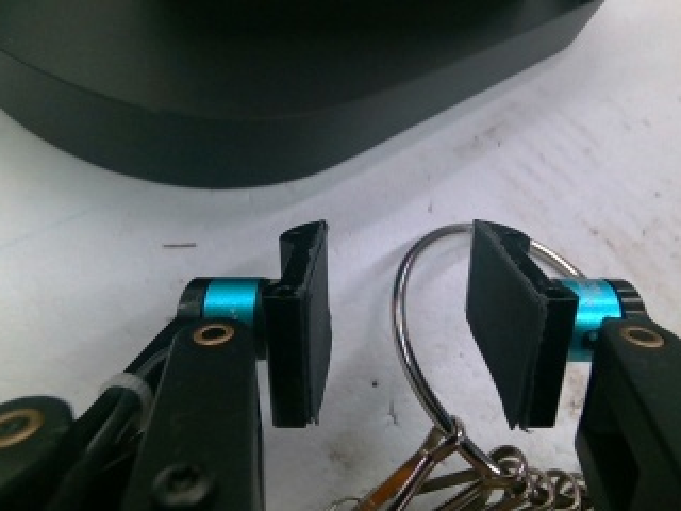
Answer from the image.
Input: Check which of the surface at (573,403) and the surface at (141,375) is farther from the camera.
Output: The surface at (573,403)
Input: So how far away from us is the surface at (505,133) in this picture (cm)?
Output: 18.2cm
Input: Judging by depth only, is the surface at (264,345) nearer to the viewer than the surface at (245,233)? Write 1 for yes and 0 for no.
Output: 1
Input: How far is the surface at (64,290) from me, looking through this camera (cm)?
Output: 11.3cm
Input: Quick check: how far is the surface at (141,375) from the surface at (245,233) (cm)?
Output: 6.6cm
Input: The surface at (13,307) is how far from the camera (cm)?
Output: 10.8cm
